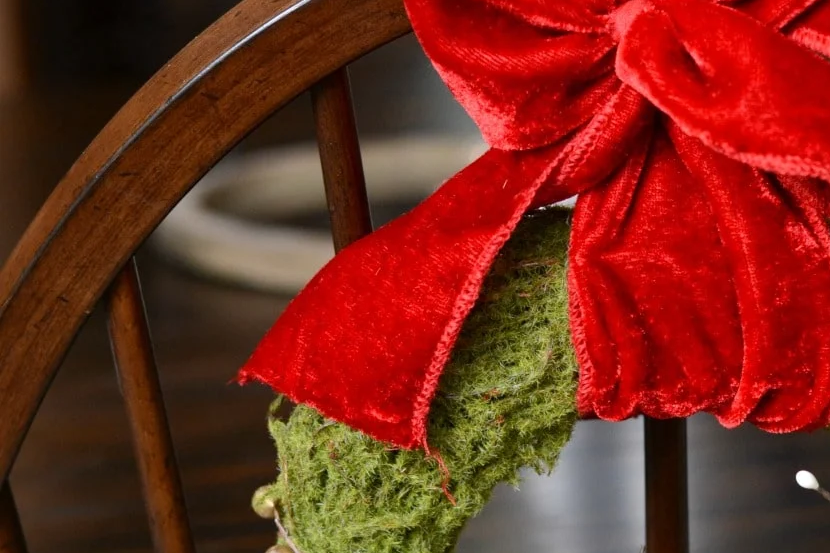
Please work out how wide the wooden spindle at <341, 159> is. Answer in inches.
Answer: Roughly 0.5 in.
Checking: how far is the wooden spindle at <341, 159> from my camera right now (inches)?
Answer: It's about 29.2 in away.
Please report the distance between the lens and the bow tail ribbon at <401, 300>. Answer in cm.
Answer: 72.4 cm.
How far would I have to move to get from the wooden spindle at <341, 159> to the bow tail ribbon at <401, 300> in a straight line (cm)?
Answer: Best guess: 4.9 cm.
